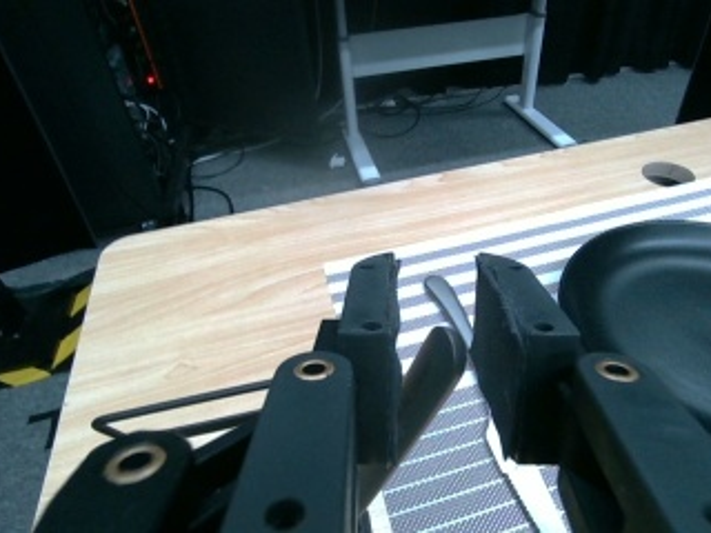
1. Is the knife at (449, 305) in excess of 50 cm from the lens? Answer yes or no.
no
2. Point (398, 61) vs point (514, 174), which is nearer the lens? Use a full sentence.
Of point (398, 61) and point (514, 174), the shallower in depth is point (514, 174).
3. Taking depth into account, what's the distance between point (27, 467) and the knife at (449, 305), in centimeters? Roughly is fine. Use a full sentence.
The Euclidean distance from point (27, 467) to the knife at (449, 305) measures 100 cm.
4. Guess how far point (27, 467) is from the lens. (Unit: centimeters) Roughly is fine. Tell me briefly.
The depth at point (27, 467) is 97 cm.
